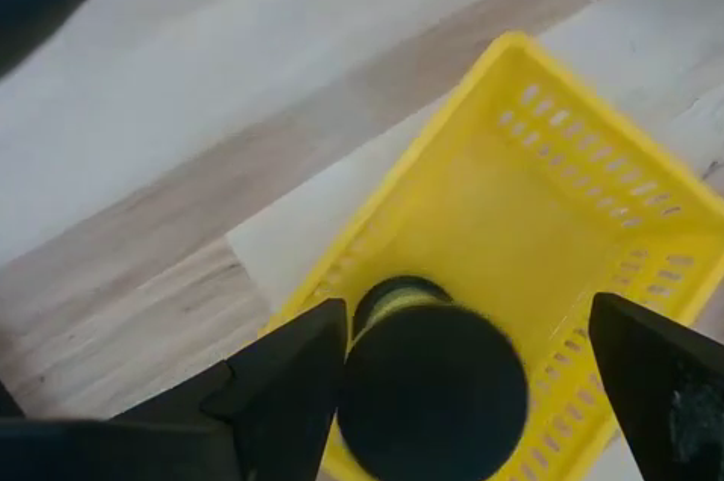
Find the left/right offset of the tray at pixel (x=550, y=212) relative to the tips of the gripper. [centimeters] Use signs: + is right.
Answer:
+4.4
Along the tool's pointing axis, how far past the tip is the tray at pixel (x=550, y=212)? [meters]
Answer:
0.117
